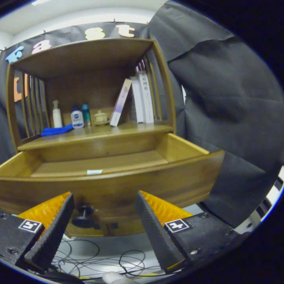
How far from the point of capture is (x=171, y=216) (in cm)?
9.1

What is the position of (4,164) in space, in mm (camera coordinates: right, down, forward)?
(-350, 70, 177)

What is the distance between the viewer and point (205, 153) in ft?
0.812

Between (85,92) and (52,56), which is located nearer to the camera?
(52,56)

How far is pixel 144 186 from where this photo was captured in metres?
0.176

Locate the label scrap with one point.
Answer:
(95, 172)

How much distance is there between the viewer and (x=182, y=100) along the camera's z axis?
100.5 centimetres

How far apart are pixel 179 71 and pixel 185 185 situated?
1045 mm

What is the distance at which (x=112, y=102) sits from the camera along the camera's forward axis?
653 millimetres

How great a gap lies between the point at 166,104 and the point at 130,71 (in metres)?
0.428

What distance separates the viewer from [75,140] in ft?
1.085

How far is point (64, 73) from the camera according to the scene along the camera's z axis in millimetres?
484

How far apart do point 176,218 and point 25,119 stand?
564 millimetres

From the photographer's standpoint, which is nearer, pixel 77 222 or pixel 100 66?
pixel 77 222

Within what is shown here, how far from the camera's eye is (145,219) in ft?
0.329

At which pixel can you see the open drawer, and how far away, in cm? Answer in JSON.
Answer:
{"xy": [103, 185], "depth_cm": 15.8}

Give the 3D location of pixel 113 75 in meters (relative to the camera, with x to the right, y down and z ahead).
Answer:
(-0.137, -0.436, 0.617)

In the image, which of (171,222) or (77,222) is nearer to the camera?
(171,222)

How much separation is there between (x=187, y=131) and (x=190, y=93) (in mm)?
364
